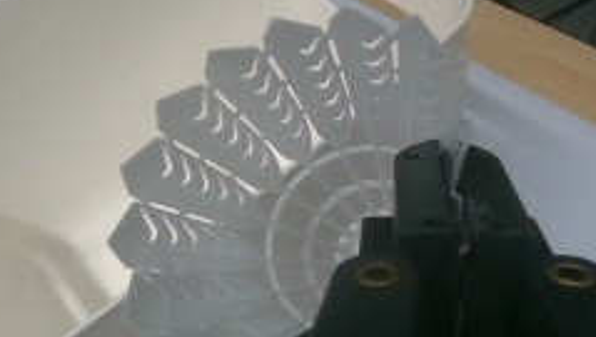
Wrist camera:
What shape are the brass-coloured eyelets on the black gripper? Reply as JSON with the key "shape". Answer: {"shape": "round"}
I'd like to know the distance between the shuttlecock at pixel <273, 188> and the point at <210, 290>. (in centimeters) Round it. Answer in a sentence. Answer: It comes to 3 cm.
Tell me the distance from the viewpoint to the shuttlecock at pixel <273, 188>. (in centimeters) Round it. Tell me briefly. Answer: Maybe 17 cm.
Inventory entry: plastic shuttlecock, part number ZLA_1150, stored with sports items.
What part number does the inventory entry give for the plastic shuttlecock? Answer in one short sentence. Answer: The part number is ZLA_1150.
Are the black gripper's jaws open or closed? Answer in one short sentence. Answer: The jaws are nearly closed, with only a narrow gap between them.
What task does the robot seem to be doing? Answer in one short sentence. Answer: It seems to be handling a shuttlecock, either picking it up or placing it.
